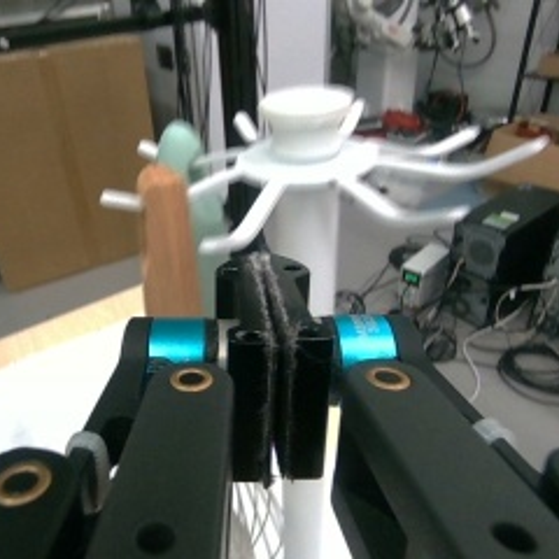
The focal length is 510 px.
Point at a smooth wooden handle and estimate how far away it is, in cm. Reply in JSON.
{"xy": [173, 289], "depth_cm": 14.3}
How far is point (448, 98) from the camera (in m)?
2.887
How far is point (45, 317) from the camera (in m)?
1.918
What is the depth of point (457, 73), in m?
2.922
